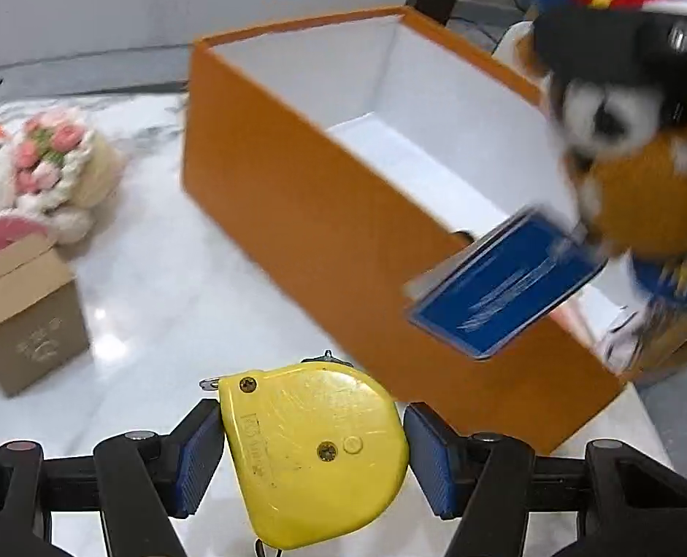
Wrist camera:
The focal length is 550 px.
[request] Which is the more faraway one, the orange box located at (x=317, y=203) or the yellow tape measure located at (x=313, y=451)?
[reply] The orange box
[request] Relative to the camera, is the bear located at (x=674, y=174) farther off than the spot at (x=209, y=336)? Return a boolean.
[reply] False
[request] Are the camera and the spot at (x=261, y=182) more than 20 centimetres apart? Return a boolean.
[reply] True
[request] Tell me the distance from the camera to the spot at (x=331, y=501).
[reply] Roughly 11.3 centimetres
